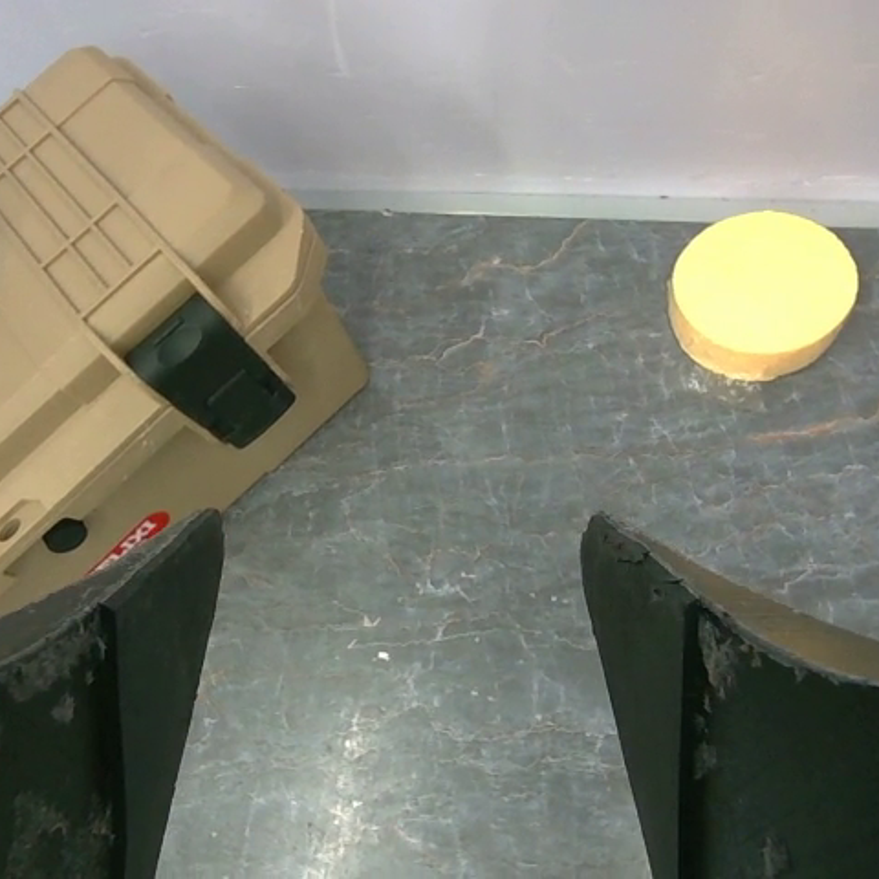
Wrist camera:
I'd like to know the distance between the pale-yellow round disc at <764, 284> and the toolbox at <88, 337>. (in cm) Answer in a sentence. I'd say 40.0cm.
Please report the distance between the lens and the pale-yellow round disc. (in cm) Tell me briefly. Roughly 45.5cm.
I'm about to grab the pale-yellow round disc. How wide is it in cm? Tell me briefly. Approximately 10.7cm.
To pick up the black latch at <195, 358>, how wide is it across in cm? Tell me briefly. roughly 4.8cm
